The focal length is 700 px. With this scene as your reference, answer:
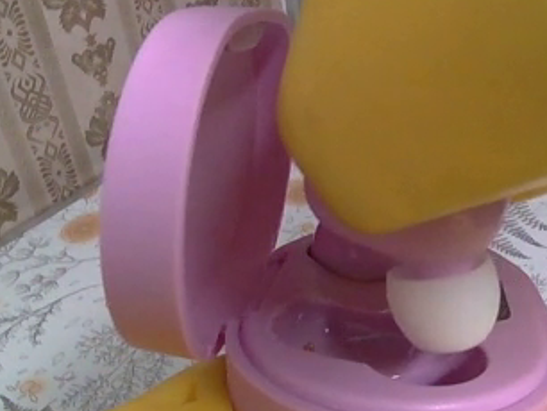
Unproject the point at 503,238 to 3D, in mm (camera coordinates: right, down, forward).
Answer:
(175, 26, 517)

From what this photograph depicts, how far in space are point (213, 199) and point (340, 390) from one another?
0.034m

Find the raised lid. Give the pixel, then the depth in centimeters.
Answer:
(167,181), 6.4 centimeters

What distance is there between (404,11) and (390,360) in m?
0.042

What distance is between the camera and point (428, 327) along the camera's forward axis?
72 millimetres

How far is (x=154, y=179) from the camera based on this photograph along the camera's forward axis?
64mm

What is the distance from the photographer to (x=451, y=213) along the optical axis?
0.061 m

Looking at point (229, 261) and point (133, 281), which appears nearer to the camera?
point (133, 281)

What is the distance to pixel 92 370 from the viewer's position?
475 millimetres

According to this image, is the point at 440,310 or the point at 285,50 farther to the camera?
the point at 285,50

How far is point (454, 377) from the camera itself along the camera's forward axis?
0.075m

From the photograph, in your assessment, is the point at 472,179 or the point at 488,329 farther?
the point at 488,329

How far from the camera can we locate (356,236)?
6.8 centimetres

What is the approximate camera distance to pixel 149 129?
2.53 inches

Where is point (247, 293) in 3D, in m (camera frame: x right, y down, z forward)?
(-0.003, 0.011, 0.090)

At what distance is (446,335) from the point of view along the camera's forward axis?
0.072m

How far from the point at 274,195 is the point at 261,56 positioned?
0.024 metres
